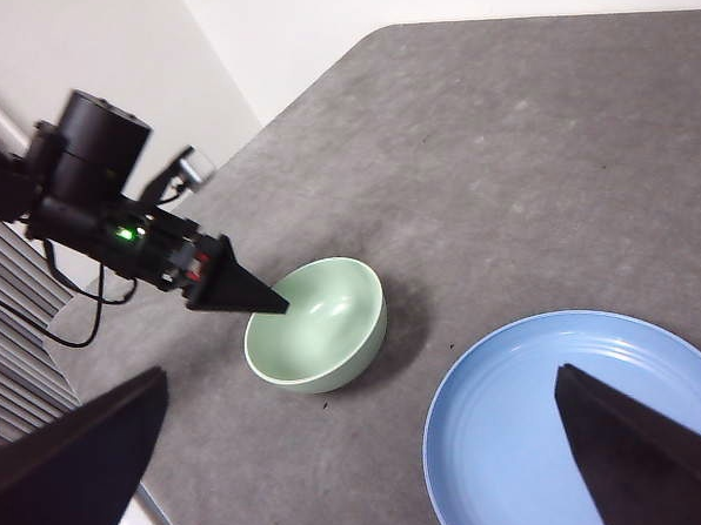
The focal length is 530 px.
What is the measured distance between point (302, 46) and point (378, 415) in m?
0.953

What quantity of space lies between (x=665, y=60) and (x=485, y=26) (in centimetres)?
30.9

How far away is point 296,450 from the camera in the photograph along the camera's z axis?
17.74 inches

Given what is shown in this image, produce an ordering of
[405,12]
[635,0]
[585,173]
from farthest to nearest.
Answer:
[405,12] > [635,0] > [585,173]

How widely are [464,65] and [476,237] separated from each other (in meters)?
0.359

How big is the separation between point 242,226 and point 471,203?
320 mm

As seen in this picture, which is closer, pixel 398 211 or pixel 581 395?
pixel 581 395

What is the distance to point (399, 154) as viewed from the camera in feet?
2.242

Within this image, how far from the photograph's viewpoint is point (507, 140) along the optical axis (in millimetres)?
610

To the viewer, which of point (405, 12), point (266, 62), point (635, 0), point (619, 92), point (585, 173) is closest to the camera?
point (585, 173)

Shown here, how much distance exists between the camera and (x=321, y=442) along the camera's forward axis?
17.54 inches

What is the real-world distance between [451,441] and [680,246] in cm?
24.3

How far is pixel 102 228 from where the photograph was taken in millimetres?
398

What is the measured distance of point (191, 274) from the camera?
41.8cm

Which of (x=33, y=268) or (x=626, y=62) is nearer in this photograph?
(x=626, y=62)

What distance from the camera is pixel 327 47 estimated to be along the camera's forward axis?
1.127m

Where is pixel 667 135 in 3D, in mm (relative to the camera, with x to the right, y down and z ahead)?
(308, -124, 510)

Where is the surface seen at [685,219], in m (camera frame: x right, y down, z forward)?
(0.280, -0.036, 0.440)

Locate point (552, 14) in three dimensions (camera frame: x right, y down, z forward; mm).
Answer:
(291, -359, 760)

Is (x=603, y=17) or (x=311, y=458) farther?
(x=603, y=17)

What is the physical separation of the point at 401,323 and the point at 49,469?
1.388 ft

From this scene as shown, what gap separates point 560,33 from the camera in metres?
0.715

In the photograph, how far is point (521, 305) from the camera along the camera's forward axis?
1.483 ft
